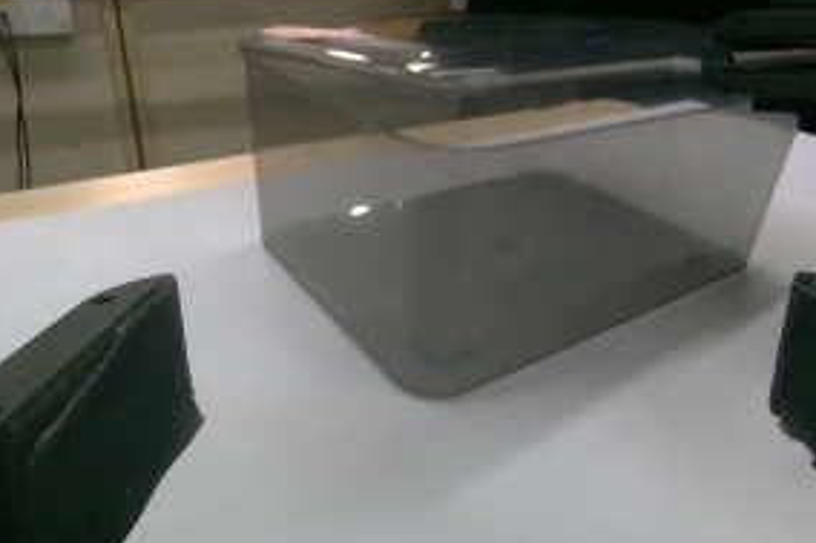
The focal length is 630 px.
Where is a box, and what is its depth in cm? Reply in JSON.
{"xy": [518, 179], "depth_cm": 20.1}
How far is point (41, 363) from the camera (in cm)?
6.7
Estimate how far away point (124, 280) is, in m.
0.293
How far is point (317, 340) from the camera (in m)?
0.261
